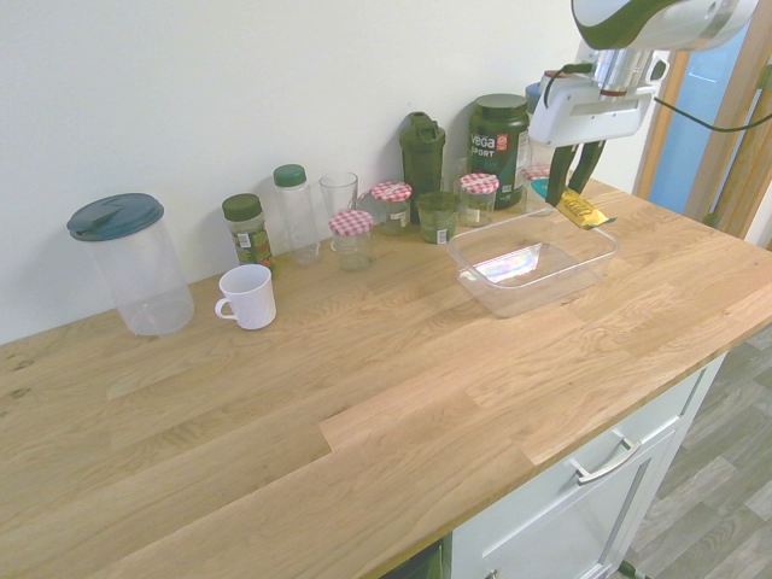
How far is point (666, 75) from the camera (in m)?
0.62
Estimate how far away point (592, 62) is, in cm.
57.1
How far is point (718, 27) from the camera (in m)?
0.46
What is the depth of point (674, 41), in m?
0.47
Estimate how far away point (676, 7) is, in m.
0.43
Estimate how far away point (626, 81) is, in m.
0.57
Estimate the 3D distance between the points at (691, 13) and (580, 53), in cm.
15.5
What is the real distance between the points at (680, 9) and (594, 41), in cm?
7.4
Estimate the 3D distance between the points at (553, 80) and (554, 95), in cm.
1.8
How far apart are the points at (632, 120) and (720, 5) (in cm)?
21.8
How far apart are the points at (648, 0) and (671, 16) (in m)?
0.05
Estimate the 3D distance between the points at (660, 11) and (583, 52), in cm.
16.7
